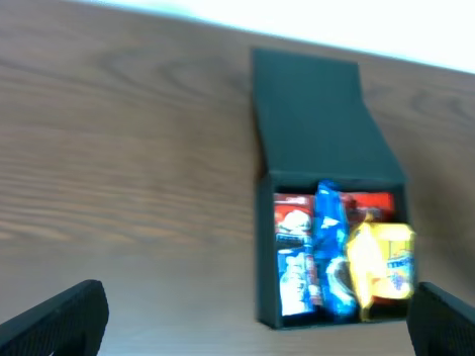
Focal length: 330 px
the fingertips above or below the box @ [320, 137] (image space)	below
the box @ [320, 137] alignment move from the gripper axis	right: 93mm, down: 76mm
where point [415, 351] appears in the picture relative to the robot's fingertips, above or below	below
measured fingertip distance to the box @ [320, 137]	399mm
